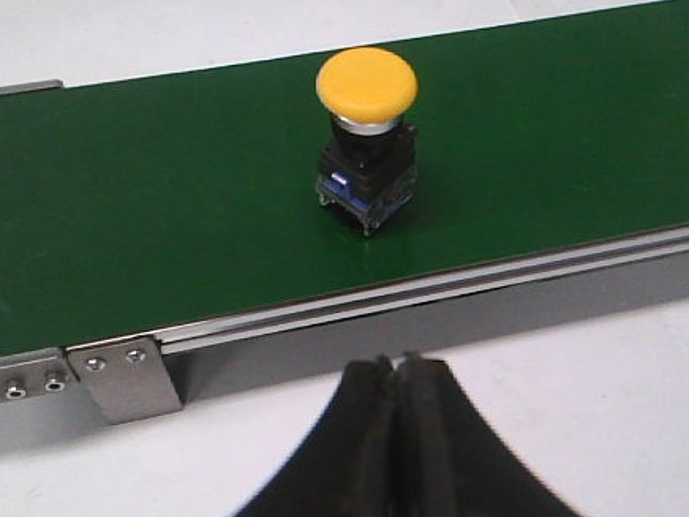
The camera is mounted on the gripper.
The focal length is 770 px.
Could you check which is nearer to the camera, pixel (313, 441) or pixel (462, 106)?
That would be pixel (313, 441).
Could you check which is nearer to the camera, pixel (675, 26) or pixel (476, 460)?
That would be pixel (476, 460).
Could you check which is nearer to the camera, pixel (378, 37) or pixel (670, 347)?
That would be pixel (670, 347).
Depth of pixel (658, 86) from the viewer, in cm?
Maybe 39.1 centimetres.
I want to know how far pixel (462, 106) is from pixel (670, 347). In cm, please.
That's roughly 16.0 centimetres.
